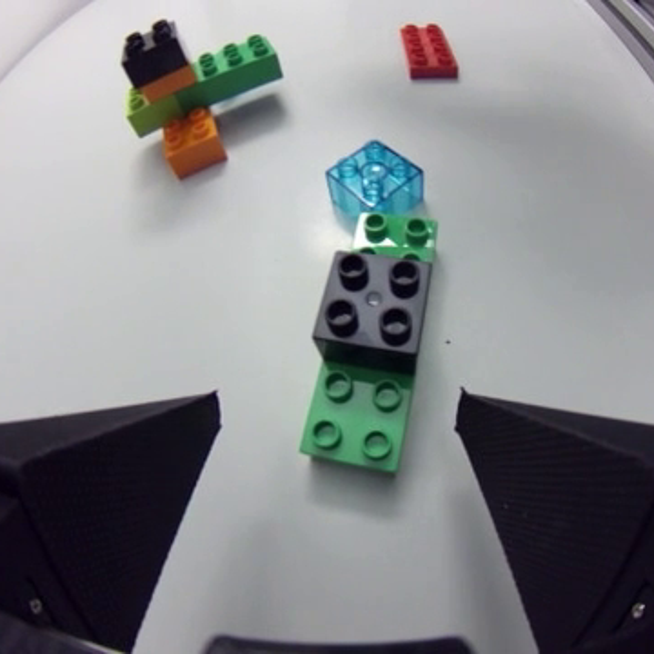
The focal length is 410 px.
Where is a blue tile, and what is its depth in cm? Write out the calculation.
Location: (373, 180)
Opposite edges: (327, 180), (421, 173)
Size in pixels = √((421 − 327)² + (180 − 173)²) = 94 px
Real size ≈ 4.1 cm
Depth = focal length × real size ÷ size in pixels = 410 × 4.1 ÷ 94 = 17.9 cm
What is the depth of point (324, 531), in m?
0.12
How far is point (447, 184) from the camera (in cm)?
18.8
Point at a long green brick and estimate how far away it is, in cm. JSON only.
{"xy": [149, 115], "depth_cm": 20.7}
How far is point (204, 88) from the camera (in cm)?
20.7
